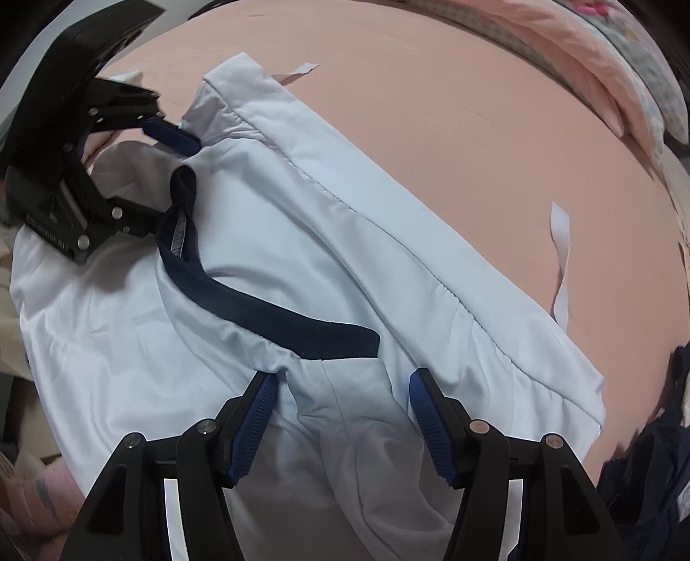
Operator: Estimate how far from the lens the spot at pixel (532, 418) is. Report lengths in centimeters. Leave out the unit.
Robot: 10.6
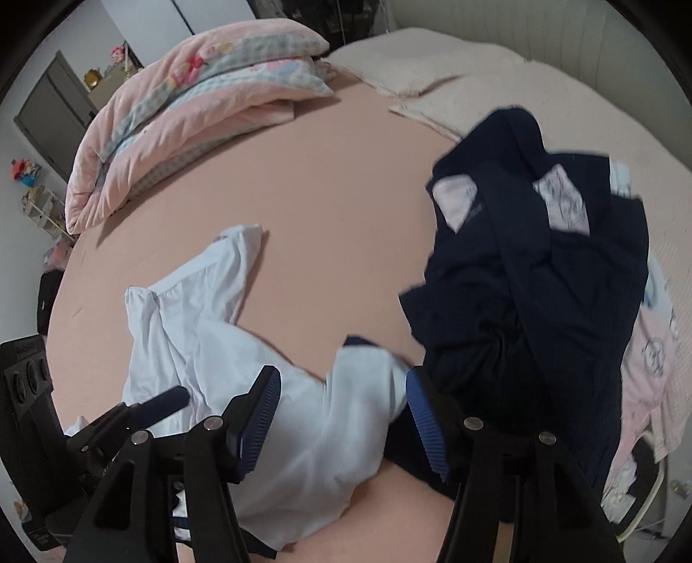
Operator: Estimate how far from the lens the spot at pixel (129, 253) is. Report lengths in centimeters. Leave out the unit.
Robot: 50.1
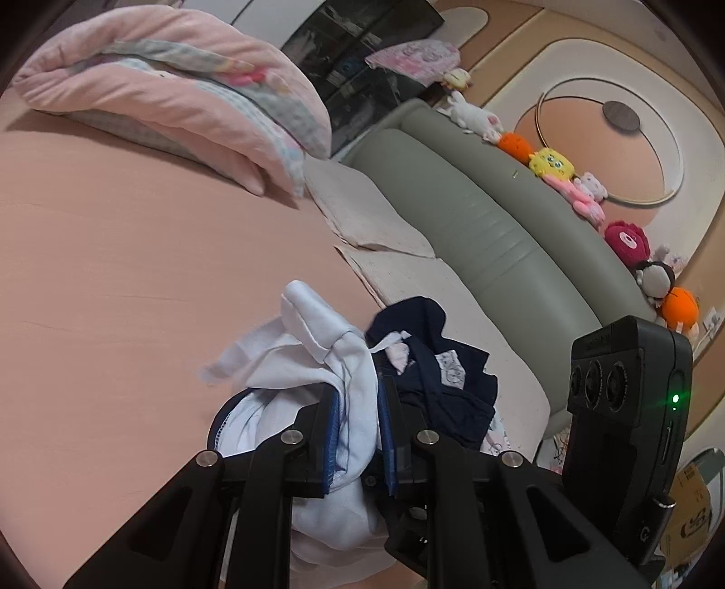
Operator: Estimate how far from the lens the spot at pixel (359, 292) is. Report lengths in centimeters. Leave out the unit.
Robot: 59.9
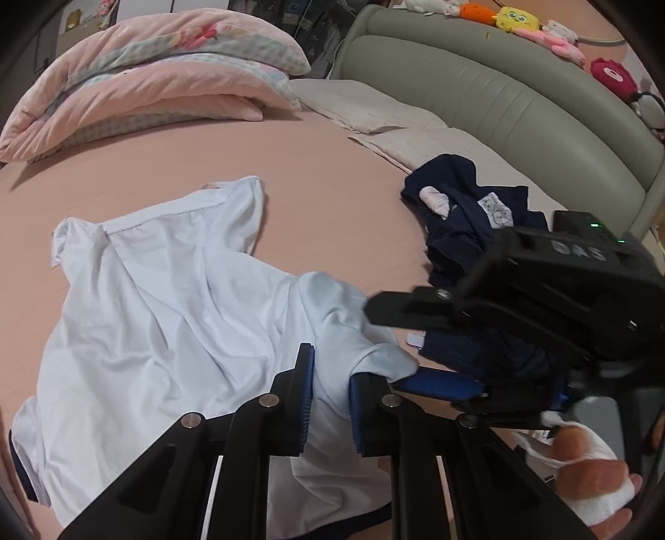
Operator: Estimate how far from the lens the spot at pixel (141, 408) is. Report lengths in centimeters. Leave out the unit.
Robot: 13.8
